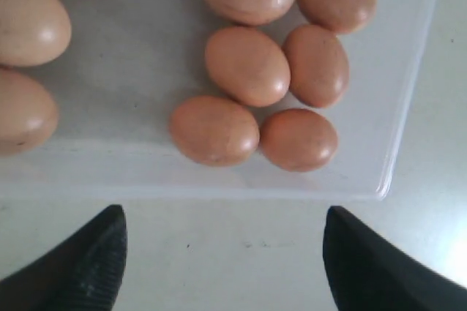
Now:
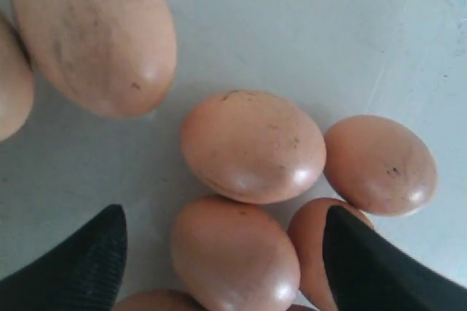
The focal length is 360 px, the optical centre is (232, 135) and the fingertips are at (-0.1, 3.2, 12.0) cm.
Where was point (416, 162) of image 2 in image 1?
out of view
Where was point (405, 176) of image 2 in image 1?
out of view
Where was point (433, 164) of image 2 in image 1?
out of view
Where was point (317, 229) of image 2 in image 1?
[298, 42]
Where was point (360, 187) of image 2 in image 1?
[321, 7]
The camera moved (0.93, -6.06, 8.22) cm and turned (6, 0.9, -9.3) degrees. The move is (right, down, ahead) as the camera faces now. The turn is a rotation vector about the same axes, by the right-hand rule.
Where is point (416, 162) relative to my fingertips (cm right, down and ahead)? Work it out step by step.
Match in image 1: out of view, so can't triangulate
Depth ≈ 14.7 cm
Right of the camera = (x - centre x) * depth / focal length = (416 - 232) * 14.7 / 360 = 7.5 cm
Down from the camera = (y - centre y) * depth / focal length = (162 - 135) * 14.7 / 360 = 1.1 cm
From the fingertips = (right, down, depth) - fingertips = (7.5, 1.1, 14.7) - (-0.1, 3.2, 12.0) = (7.6, -2.1, 2.7) cm
Is that point where the fingertips would close? no
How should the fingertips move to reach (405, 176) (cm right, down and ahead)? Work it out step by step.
Match in image 1: out of view, so can't triangulate
Depth ≈ 14.4 cm
Right of the camera = (x - centre x) * depth / focal length = (405 - 232) * 14.4 / 360 = 6.9 cm
Down from the camera = (y - centre y) * depth / focal length = (176 - 135) * 14.4 / 360 = 1.6 cm
From the fingertips = (right, down, depth) - fingertips = (6.9, 1.6, 14.4) - (-0.1, 3.2, 12.0) = (7.0, -1.6, 2.4) cm
Is that point where the fingertips would close? no
